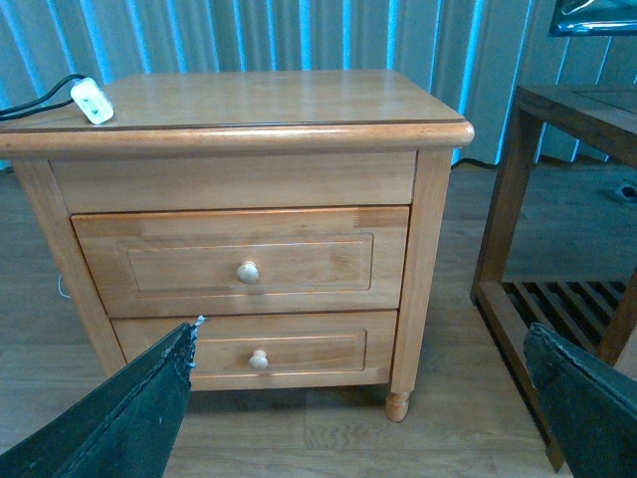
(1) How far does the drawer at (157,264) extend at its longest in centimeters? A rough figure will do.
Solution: About 37 centimeters, I think.
